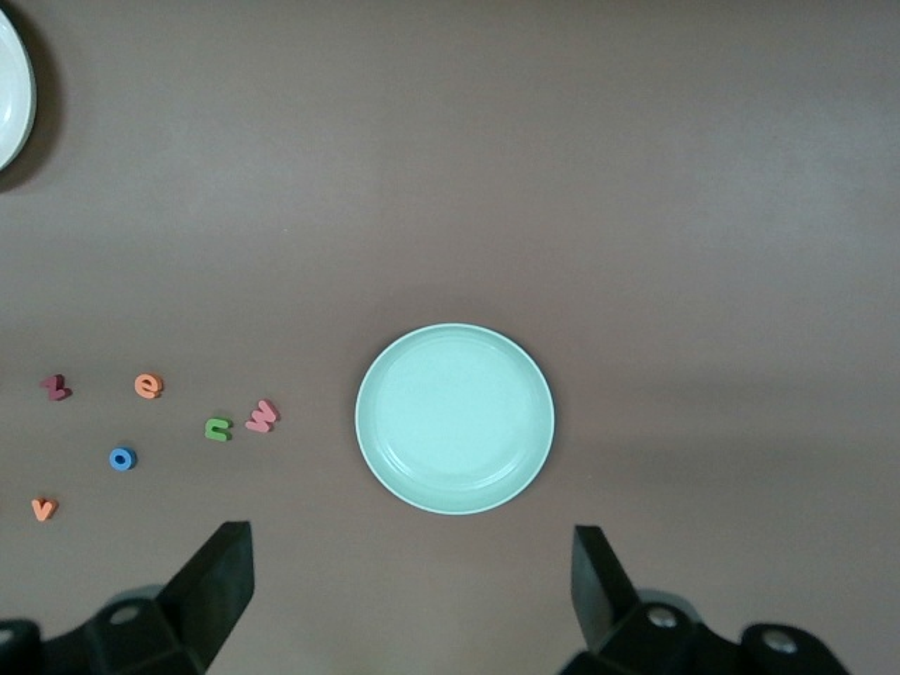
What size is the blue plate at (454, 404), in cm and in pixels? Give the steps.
Actual size ≈ 19.8 cm
Edge pixels: (356, 419), (553, 419)
Apparent size = 553 - 356 = 197 px
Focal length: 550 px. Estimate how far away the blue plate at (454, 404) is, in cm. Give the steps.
Depth = focal length · actual size / apparent size = 550 · 19.8 / 197 = 55.3 cm
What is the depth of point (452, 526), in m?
0.587
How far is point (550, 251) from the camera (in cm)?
53.3
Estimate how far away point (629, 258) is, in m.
0.531
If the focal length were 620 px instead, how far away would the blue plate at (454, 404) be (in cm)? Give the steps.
Depth = focal length · actual size / apparent size = 620 · 19.8 / 197 = 62.3 cm
